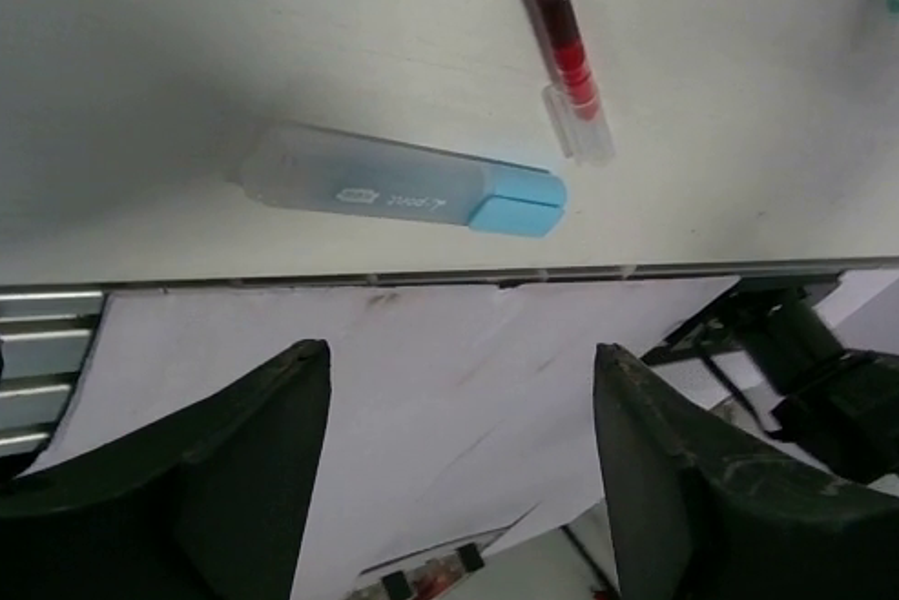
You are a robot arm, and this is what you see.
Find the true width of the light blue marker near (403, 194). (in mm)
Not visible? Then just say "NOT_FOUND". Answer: 22 mm
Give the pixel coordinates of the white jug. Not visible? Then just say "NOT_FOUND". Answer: NOT_FOUND
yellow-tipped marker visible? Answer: No
